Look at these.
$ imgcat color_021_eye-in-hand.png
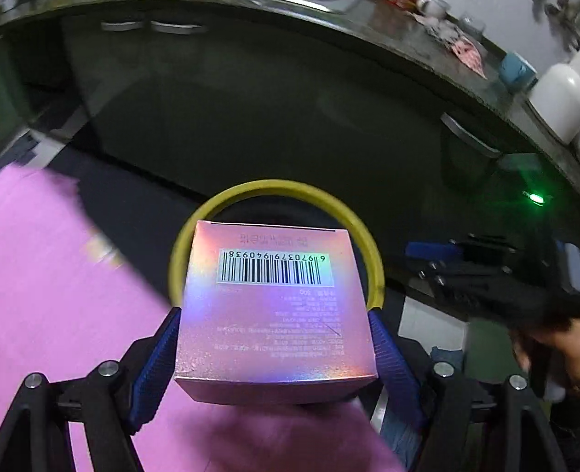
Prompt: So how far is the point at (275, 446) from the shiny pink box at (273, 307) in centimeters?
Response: ~15.6 cm.

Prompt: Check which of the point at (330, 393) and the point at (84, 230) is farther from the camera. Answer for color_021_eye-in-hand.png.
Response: The point at (84, 230).

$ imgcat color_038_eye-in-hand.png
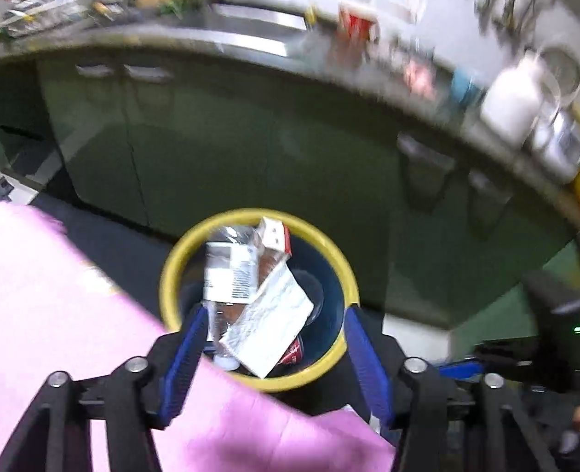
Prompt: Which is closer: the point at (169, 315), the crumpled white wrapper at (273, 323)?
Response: The point at (169, 315).

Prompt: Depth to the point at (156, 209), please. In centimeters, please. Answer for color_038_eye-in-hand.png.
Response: ~89.0 cm.

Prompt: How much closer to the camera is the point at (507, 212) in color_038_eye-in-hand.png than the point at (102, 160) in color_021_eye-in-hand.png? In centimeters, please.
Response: 51.9 cm.

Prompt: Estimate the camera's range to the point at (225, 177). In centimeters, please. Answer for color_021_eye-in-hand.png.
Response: ~85.1 cm.

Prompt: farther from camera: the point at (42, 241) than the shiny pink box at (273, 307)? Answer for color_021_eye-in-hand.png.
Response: Yes.

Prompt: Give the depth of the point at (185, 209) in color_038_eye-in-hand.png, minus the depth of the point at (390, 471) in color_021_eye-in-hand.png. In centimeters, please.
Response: 67.8 cm.

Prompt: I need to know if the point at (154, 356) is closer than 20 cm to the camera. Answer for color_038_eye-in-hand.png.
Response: Yes.

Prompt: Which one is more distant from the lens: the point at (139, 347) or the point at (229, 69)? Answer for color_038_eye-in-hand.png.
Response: The point at (229, 69).

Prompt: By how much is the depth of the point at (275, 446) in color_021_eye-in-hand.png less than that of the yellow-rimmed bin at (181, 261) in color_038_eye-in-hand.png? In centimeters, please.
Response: 13.9 cm.

